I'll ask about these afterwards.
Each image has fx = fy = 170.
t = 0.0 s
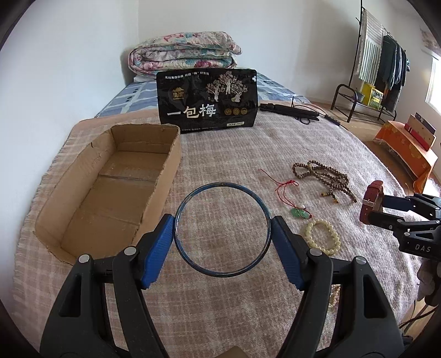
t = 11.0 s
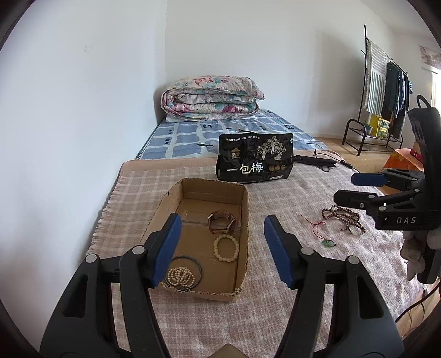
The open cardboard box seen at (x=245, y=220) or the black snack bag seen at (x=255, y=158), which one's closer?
The open cardboard box

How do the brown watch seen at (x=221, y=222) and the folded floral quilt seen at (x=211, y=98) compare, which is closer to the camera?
The brown watch

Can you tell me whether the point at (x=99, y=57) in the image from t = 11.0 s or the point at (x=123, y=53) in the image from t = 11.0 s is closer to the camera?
The point at (x=99, y=57) in the image from t = 11.0 s

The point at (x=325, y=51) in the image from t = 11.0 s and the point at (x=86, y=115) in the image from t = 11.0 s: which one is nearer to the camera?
The point at (x=86, y=115) in the image from t = 11.0 s

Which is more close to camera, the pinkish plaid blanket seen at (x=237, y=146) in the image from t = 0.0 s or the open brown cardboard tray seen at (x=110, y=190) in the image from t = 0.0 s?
The open brown cardboard tray

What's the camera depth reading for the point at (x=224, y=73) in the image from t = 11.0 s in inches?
About 55.8 in

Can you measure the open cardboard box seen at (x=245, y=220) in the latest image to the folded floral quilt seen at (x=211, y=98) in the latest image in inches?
About 39.7 in

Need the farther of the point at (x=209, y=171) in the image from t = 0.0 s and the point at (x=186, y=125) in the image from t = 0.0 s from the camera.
The point at (x=186, y=125) in the image from t = 0.0 s

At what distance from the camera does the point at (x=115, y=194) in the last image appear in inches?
About 17.0 in

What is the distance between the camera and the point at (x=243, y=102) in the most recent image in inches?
About 46.1 in

